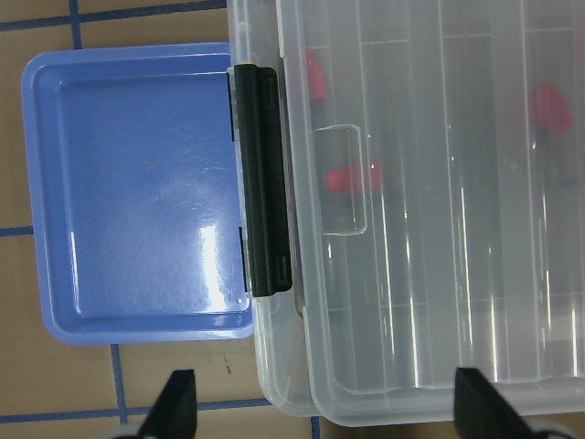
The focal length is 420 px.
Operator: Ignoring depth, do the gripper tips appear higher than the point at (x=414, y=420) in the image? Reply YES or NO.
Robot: YES.
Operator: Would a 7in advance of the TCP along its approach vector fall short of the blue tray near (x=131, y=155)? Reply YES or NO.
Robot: YES.
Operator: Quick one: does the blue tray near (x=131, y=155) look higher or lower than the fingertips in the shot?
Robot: Higher.
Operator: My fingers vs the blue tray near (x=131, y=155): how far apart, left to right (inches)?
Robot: 8.1in left.
